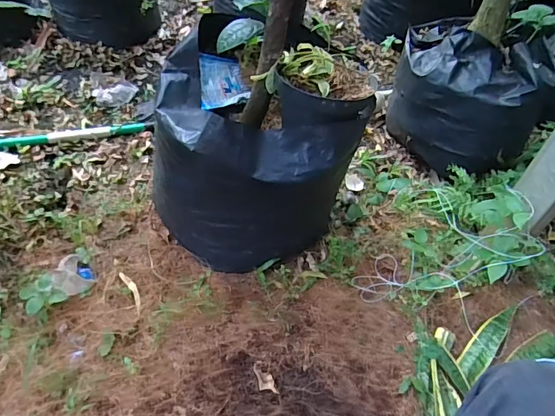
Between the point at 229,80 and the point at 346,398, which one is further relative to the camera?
the point at 229,80

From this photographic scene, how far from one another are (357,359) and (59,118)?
2.724ft

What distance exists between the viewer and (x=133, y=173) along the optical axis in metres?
0.924

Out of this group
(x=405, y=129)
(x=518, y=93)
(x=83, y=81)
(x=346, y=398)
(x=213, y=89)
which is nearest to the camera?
(x=346, y=398)

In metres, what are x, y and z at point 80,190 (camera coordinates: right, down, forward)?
(-0.395, -0.036, 0.880)

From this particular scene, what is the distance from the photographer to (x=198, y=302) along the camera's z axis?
0.745m

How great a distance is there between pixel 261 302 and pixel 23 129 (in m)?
0.666

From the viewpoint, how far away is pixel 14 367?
0.626 m

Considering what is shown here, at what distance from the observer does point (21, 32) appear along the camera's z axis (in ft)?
3.777

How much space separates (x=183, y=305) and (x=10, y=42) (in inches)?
35.39

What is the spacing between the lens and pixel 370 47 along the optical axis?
4.423 feet

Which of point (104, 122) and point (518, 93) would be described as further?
point (104, 122)

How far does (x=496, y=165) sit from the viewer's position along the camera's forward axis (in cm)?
95.3

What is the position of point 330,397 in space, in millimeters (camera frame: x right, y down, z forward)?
(79, 283, 663)

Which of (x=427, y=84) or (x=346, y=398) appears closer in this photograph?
(x=346, y=398)

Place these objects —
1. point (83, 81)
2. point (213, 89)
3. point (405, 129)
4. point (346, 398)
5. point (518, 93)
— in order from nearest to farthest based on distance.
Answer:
point (346, 398) → point (213, 89) → point (518, 93) → point (405, 129) → point (83, 81)

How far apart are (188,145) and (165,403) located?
37.1 cm

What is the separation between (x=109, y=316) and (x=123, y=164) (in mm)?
360

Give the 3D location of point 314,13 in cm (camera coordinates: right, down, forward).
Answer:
(12.3, -65.0, 145.5)

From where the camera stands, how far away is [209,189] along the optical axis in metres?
0.642

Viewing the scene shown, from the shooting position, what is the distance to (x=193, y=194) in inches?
26.38

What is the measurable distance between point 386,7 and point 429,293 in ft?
2.937

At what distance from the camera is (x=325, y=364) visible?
69.3 centimetres
